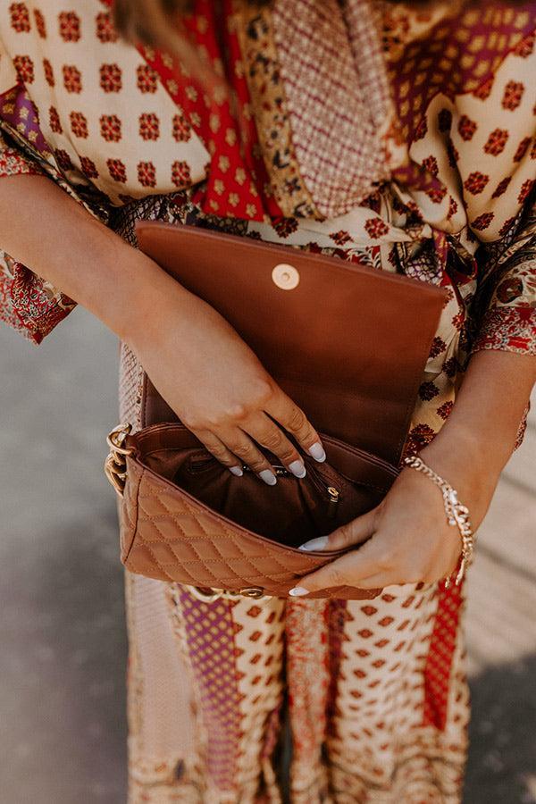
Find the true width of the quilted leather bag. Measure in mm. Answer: 269 millimetres
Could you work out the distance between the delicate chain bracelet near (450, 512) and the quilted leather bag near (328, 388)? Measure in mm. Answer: 134 millimetres
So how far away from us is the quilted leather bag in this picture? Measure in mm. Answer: 780 millimetres
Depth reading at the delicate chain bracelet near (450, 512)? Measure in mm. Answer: 726 millimetres
